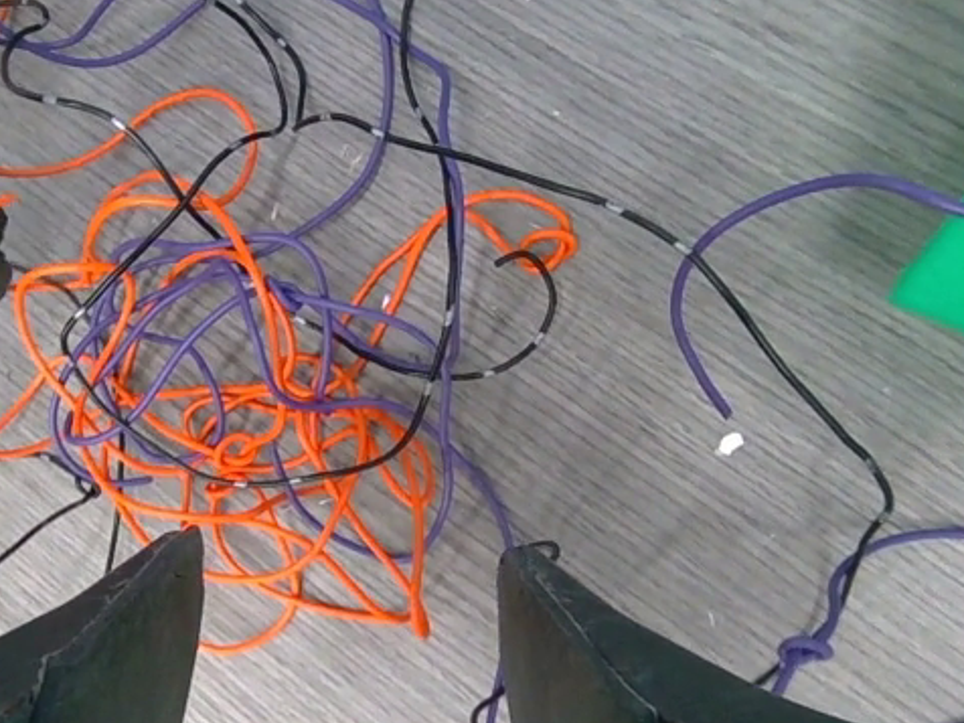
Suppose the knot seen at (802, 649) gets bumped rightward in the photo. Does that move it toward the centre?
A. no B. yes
A. no

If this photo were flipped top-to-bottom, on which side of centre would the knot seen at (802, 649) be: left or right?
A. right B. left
A. right

